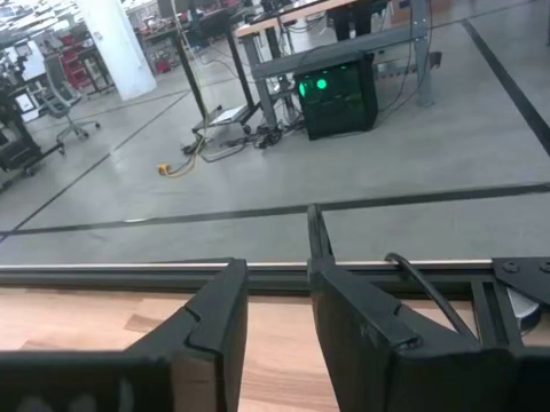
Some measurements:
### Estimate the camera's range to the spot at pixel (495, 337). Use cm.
That's 24 cm.

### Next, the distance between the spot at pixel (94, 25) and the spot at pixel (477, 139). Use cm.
Best guess: 486 cm.

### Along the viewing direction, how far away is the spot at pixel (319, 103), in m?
Somewhere near 2.68 m.

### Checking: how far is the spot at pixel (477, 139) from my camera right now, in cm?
Approximately 208 cm.

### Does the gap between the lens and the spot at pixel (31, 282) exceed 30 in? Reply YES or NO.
NO

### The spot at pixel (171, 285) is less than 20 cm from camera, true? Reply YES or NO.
NO

